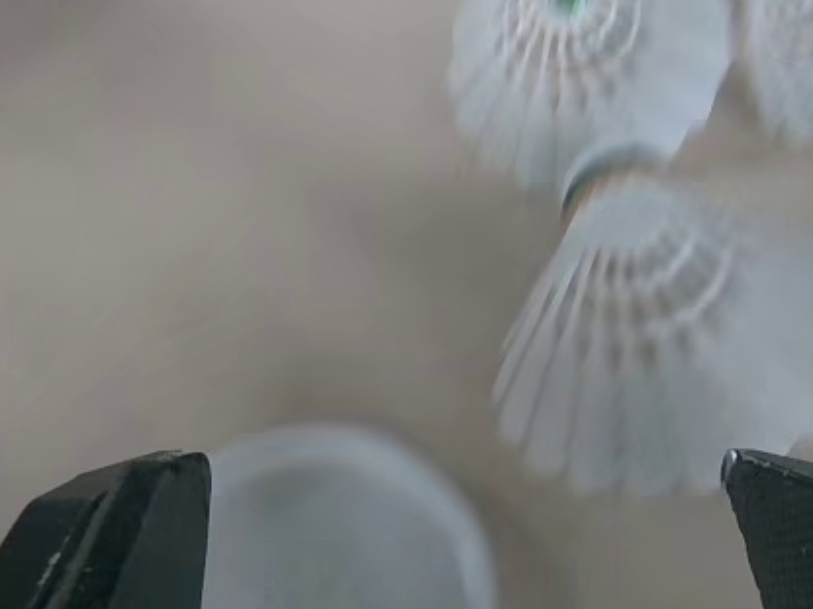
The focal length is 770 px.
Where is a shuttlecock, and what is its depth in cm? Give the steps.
Position in the image: (592, 34)
Edges: (453, 60), (729, 60)
Span in the image = 729 - 453 = 276 px
True span ≈ 8.3 cm
Distance from the camera = focal length · true span / span in the image = 770 · 8.3 / 276 = 23.2 cm
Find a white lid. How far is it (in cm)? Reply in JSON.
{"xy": [347, 592], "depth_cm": 15.3}
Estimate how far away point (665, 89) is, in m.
0.223
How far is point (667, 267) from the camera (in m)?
0.192
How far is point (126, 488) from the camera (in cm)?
7.7
